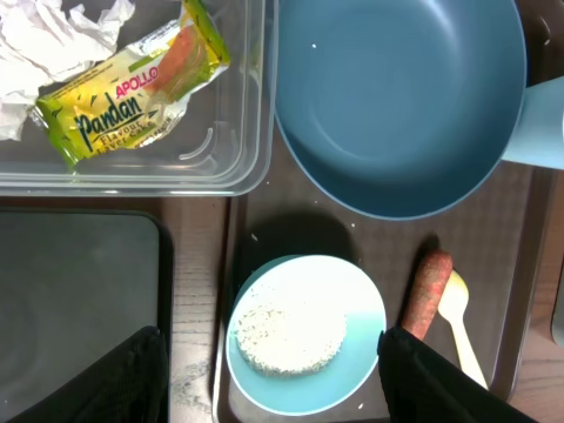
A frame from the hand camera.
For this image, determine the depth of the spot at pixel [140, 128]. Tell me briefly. Somewhere near 24.7 centimeters.
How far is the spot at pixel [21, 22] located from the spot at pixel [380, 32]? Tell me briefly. Best guess: 24.3 centimeters.
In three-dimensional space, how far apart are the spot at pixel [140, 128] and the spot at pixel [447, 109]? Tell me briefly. Roughly 24.5 centimeters.
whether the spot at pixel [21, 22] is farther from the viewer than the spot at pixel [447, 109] No.
